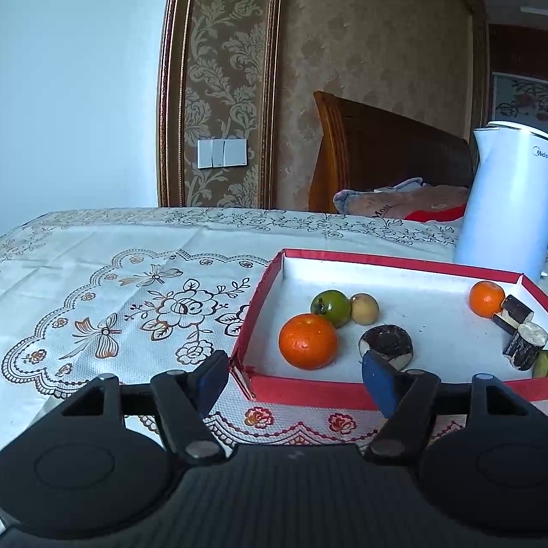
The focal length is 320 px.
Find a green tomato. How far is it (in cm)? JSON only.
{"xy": [331, 308], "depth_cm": 26.5}
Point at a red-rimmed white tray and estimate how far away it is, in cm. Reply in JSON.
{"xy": [312, 390], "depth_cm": 18.2}
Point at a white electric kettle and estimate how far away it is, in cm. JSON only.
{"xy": [514, 207], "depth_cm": 34.4}
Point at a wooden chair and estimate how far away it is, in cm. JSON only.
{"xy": [384, 156], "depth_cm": 138.2}
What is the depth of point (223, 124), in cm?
89.7
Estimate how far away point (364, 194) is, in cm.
118.9
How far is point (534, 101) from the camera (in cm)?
228.4
